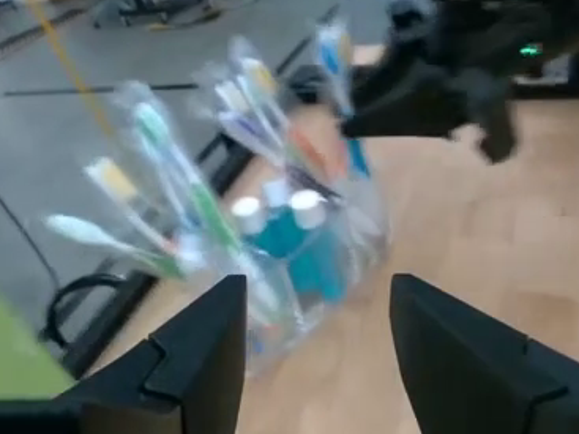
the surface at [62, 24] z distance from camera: 5119 mm.
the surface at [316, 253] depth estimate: 378 mm.
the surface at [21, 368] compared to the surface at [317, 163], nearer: The surface at [21, 368].
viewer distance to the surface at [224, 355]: 80 mm.
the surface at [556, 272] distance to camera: 389 mm.
